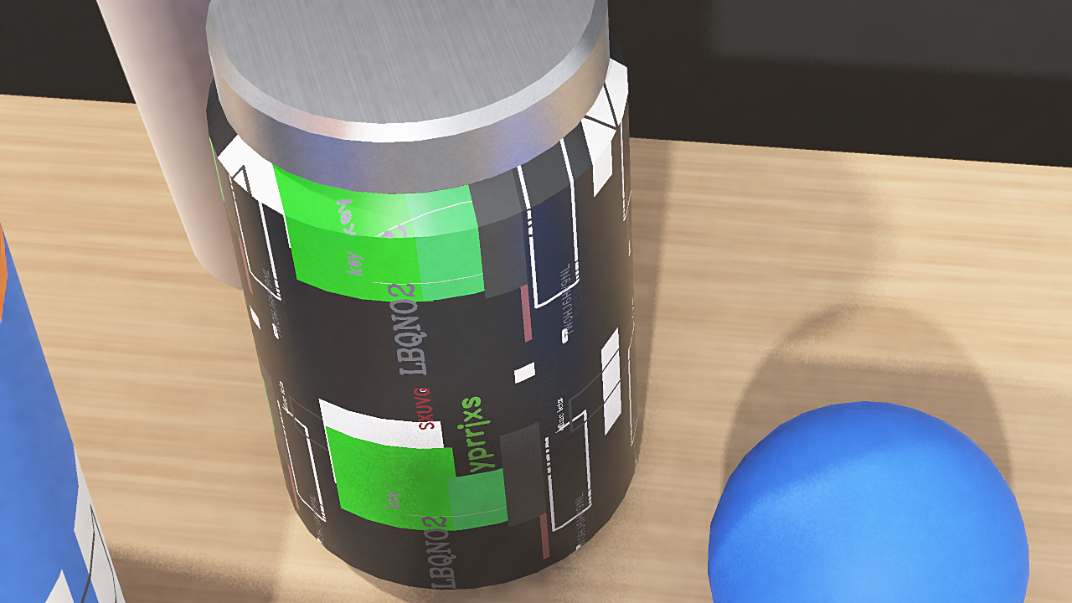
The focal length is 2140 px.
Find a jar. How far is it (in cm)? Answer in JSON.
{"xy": [435, 271], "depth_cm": 34.7}
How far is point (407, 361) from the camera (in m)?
0.363
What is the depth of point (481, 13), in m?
0.348
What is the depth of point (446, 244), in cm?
34.3
